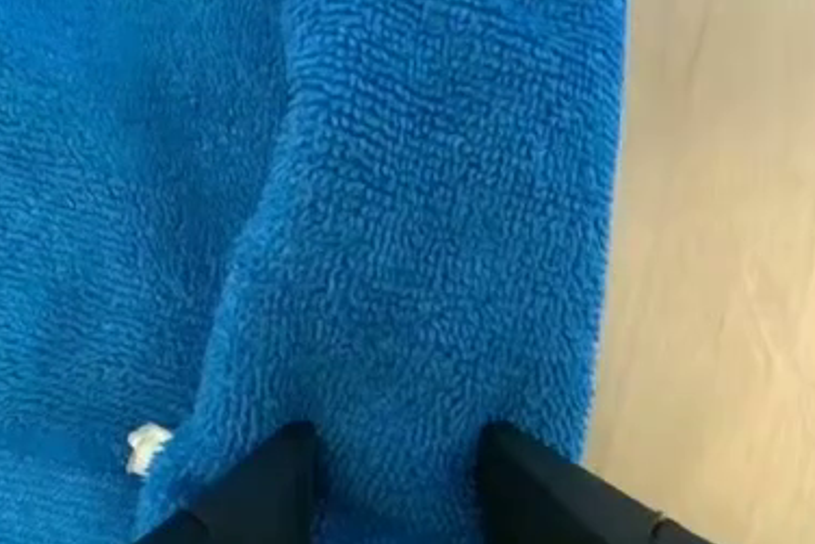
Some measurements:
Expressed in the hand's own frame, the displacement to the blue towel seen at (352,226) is 0.7 cm left, 3.7 cm up and 0.1 cm forward.
